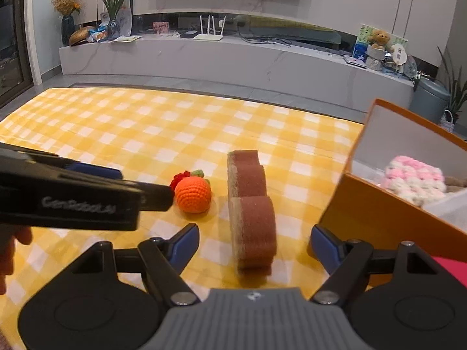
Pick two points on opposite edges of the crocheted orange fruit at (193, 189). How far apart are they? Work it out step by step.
Actual size ≈ 4.0 cm
Edges: (193, 176), (193, 213)
Size in pixels = 213 − 176 = 37 px
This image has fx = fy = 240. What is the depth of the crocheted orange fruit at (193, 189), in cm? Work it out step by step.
Distance = focal length × actual size ÷ size in pixels = 240 × 4.0 ÷ 37 = 25.9 cm
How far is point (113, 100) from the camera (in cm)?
47.3
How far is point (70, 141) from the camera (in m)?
0.346
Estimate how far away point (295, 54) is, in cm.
143.5
